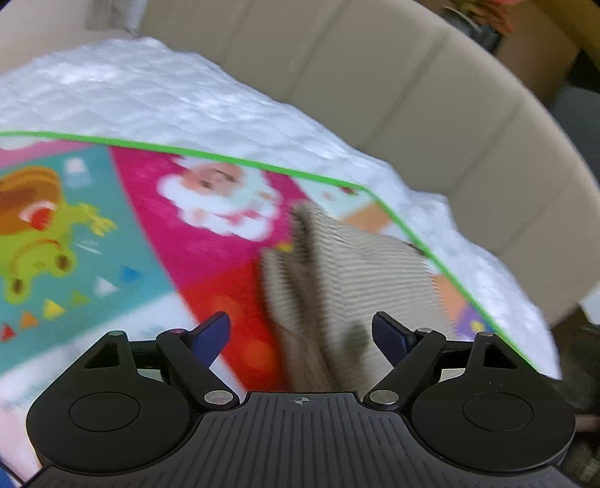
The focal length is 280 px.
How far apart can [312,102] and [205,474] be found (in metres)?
0.581

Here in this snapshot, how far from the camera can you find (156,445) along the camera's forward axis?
4.1 cm

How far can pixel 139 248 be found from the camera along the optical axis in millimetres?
196

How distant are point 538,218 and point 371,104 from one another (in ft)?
1.423

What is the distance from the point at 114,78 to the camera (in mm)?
334

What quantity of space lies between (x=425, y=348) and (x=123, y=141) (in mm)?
340

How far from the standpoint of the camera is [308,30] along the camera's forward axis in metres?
0.432

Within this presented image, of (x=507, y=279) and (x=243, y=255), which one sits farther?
(x=507, y=279)

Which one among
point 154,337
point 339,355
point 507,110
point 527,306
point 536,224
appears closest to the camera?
point 339,355

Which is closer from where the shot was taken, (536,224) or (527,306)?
(536,224)

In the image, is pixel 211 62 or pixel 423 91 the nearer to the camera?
pixel 423 91

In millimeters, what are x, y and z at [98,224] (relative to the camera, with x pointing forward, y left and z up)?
(188, 170, 18)

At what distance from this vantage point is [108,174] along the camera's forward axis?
222 mm

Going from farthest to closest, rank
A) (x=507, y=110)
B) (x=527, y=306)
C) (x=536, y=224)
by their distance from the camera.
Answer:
(x=527, y=306) → (x=536, y=224) → (x=507, y=110)

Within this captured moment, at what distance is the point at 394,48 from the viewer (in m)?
0.401

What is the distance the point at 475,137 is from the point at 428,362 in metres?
0.519

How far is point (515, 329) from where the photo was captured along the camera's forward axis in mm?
404

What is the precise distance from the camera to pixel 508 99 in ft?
1.185

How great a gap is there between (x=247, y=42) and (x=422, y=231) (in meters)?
0.525

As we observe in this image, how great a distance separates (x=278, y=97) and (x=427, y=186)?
0.358m

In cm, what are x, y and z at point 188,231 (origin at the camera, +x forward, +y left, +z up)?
(22.8, 9.9, 1.2)

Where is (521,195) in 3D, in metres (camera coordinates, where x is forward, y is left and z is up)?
(0.434, -0.453, 0.105)

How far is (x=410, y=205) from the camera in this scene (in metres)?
0.474
